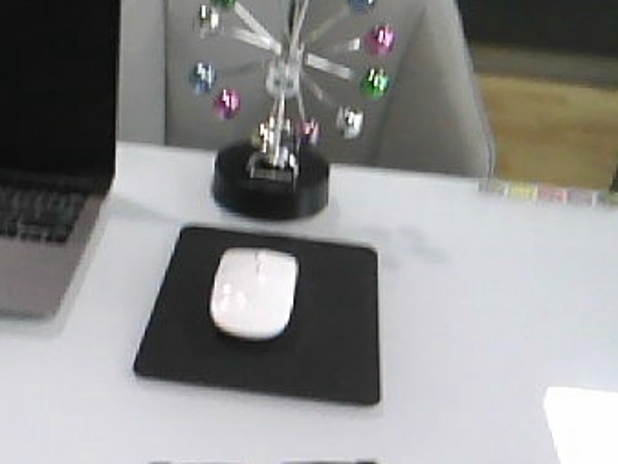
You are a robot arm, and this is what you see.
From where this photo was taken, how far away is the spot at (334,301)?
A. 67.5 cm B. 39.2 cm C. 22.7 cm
A

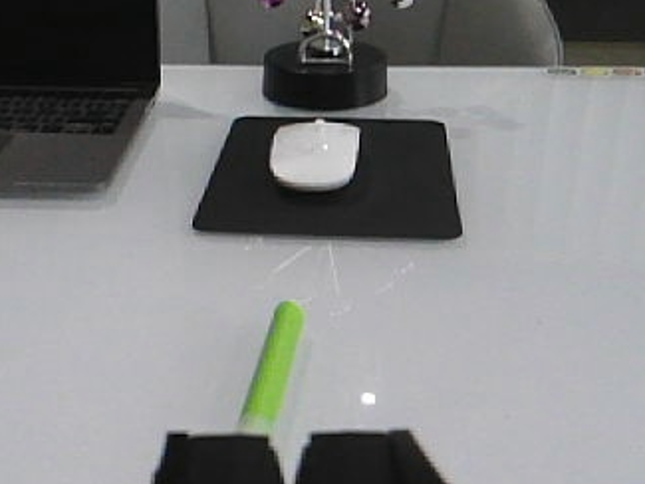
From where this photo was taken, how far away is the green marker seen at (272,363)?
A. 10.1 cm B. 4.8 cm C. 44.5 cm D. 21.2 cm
C

